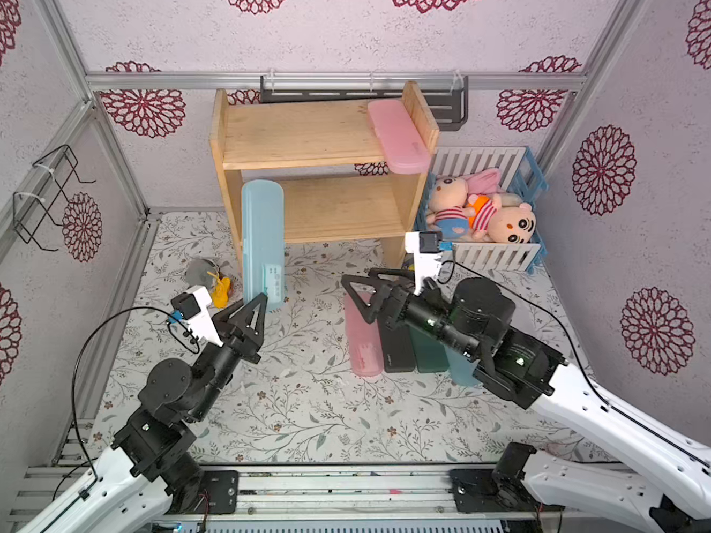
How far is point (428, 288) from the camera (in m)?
0.59
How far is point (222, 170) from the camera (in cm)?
72.3
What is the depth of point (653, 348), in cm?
79.7
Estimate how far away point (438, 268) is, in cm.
56.9
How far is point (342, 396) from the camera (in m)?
0.88
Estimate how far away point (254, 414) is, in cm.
85.2
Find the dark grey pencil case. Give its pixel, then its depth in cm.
(397, 339), 94.3 cm
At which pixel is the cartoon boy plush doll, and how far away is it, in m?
(488, 218), 1.054 m
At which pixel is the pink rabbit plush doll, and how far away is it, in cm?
(450, 195), 107.0 cm
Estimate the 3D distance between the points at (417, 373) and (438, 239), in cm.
46.6
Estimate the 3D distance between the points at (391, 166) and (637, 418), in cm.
47.7
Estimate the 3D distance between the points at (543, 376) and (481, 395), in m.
0.45
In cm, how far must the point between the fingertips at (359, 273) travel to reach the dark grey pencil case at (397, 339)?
37.2
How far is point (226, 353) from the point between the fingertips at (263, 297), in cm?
11.1
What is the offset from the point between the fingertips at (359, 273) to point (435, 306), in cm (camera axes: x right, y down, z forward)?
9.5, 4.0, -8.5
